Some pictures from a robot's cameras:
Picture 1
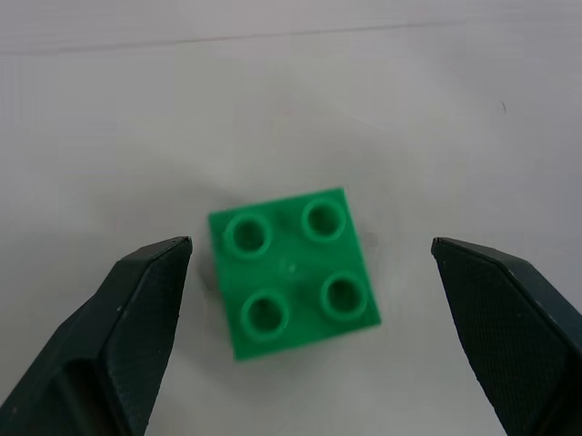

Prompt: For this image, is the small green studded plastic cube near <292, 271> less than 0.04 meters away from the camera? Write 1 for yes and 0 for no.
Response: 0

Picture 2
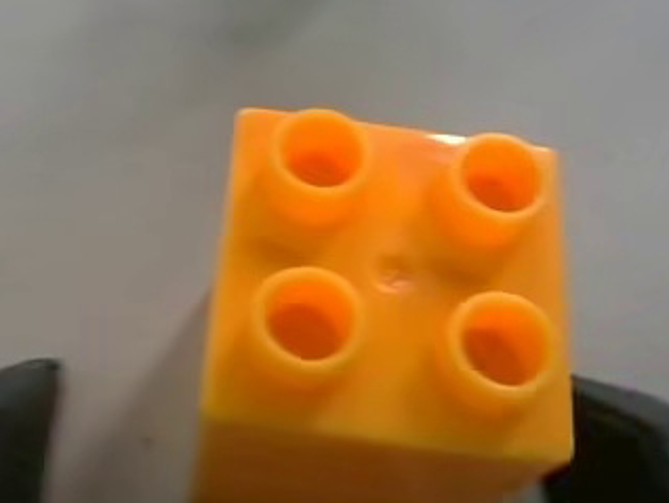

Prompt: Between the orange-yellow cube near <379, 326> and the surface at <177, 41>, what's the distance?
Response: Approximately 0.075 meters.

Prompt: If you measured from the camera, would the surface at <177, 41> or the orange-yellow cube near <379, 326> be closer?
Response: The orange-yellow cube near <379, 326>.

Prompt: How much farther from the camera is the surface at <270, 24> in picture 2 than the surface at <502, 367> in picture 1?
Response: 0.066 meters.

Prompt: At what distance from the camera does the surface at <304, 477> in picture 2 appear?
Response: Approximately 0.083 meters.

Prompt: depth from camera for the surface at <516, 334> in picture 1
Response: Approximately 0.066 meters.

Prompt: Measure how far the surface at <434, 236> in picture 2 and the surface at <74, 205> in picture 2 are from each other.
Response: Approximately 0.057 meters.

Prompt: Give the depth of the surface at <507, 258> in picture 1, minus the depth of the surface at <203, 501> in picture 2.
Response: -0.021 meters.

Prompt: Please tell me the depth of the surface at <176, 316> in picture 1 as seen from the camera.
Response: Approximately 0.085 meters.

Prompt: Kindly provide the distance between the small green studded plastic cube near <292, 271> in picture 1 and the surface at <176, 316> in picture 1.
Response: Approximately 0.029 meters.

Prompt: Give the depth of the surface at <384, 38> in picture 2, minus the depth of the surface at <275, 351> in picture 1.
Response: 0.054 meters.

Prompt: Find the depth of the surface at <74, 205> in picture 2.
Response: Approximately 0.116 meters.

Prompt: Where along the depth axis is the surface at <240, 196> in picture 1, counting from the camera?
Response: Approximately 0.117 meters.

